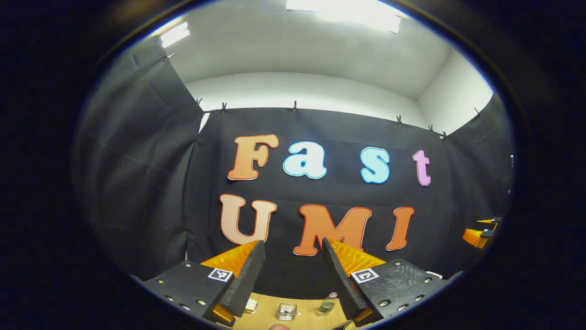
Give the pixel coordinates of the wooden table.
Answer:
(307,316)

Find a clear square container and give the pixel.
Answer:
[287,311]

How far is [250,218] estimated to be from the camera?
0.40 m

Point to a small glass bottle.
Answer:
(327,303)
